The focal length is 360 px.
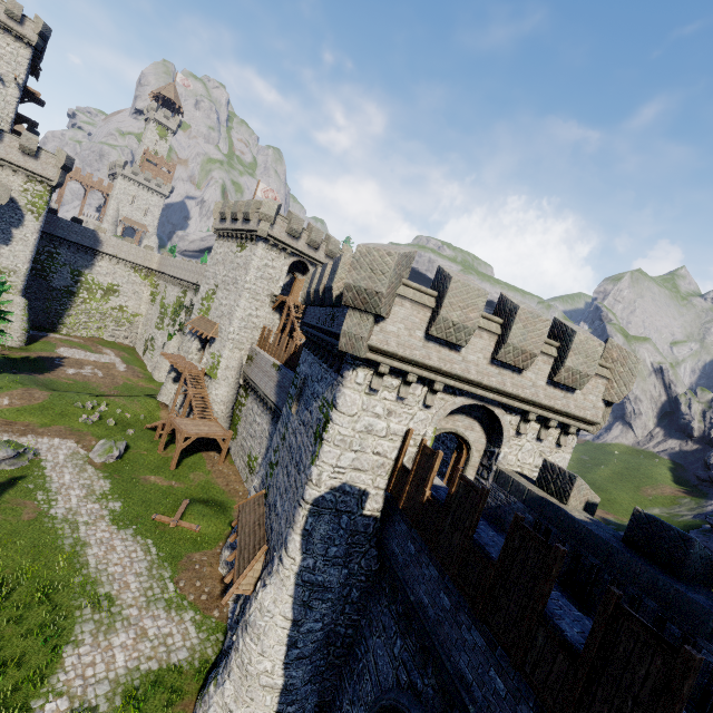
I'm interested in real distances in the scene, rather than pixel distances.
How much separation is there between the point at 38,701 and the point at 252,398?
863 inches

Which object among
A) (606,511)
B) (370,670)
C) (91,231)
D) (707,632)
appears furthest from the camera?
(606,511)

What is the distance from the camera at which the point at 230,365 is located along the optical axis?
33.5 metres

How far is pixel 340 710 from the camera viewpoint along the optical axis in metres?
11.8

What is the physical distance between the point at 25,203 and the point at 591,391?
56.7 metres

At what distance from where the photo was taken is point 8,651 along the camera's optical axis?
1259cm

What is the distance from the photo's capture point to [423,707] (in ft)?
27.9

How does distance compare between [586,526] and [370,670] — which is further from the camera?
[370,670]

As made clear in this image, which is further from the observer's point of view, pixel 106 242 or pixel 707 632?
pixel 106 242

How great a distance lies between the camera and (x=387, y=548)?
438 inches

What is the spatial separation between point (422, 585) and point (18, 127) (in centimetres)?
11548

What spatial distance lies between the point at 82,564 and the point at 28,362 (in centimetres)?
3260

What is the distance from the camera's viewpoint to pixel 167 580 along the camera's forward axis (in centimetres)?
1772

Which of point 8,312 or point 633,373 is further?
point 8,312

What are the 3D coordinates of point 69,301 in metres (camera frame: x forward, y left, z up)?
(51.69, 41.59, 8.00)

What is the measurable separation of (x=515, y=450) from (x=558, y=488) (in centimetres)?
220

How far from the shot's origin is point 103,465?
25391 millimetres

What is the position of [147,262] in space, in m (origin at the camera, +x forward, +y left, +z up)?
(57.00, 33.40, 15.05)

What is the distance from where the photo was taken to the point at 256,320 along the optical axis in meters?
34.6

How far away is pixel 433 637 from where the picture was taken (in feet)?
26.8

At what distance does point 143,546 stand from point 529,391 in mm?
21006

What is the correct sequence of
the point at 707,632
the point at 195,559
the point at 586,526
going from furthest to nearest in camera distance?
1. the point at 195,559
2. the point at 586,526
3. the point at 707,632

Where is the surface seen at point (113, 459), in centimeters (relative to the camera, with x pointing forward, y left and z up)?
(2611, 1783, -755)
